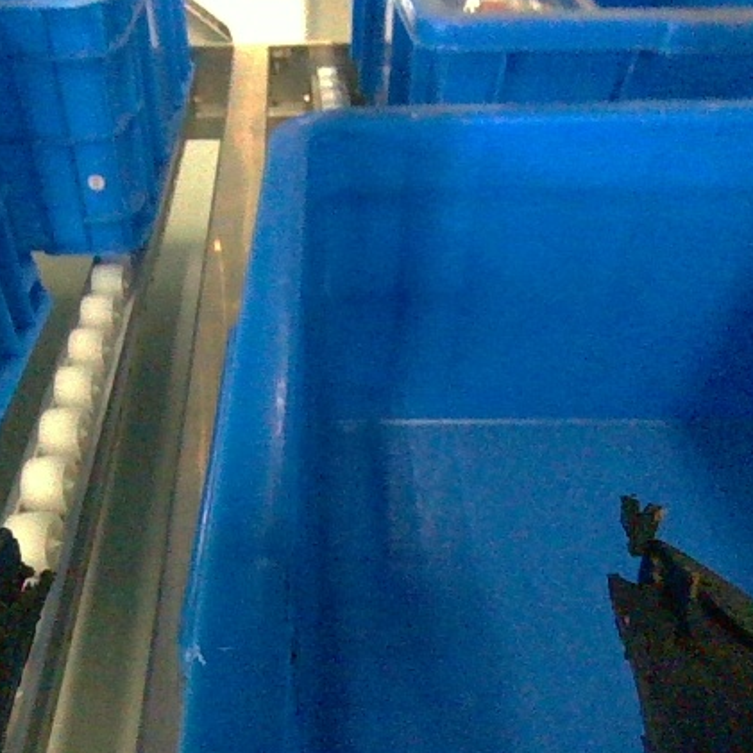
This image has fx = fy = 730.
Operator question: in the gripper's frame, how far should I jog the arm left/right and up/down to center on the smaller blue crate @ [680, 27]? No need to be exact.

right by 19 centimeters; up by 5 centimeters

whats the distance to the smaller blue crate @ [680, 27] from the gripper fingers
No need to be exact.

36 centimeters

